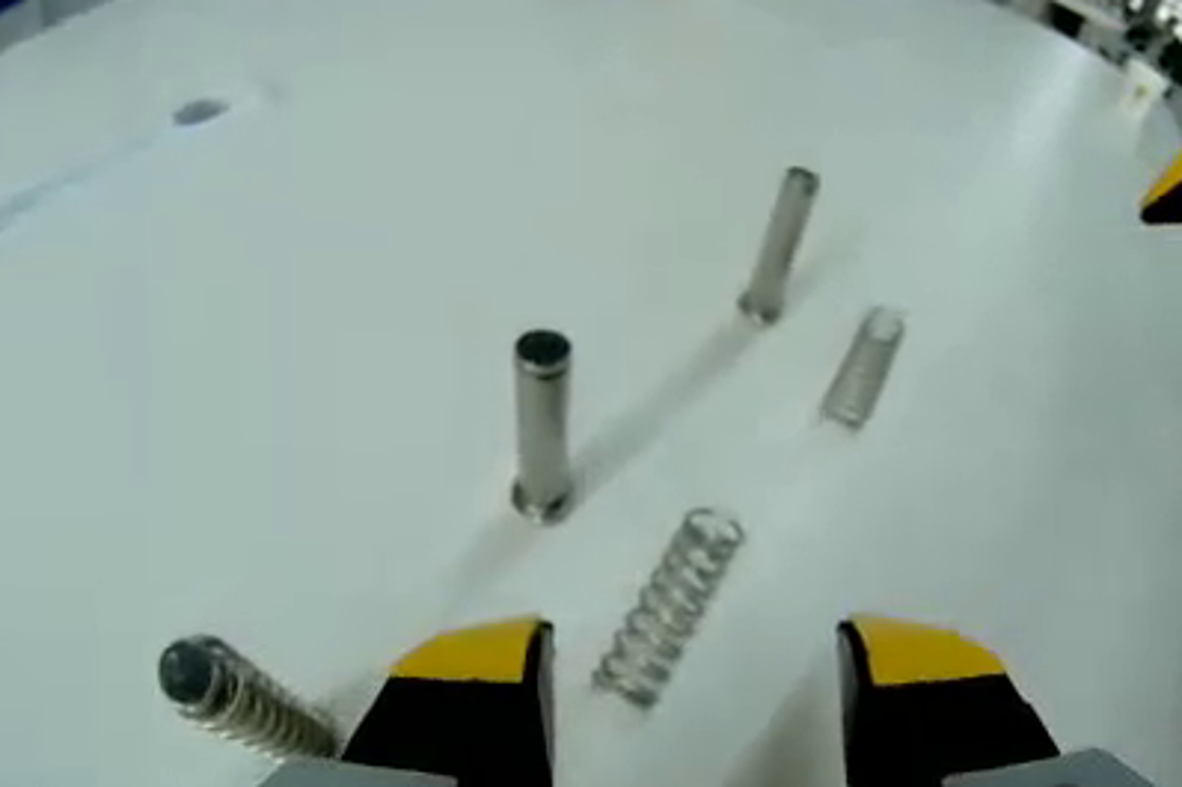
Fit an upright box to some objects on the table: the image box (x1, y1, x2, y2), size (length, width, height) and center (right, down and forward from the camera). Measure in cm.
1. metal pin: [511, 330, 573, 523]; [1.3, 1.0, 5.7]; [-1.2, 1.1, 14.4] cm

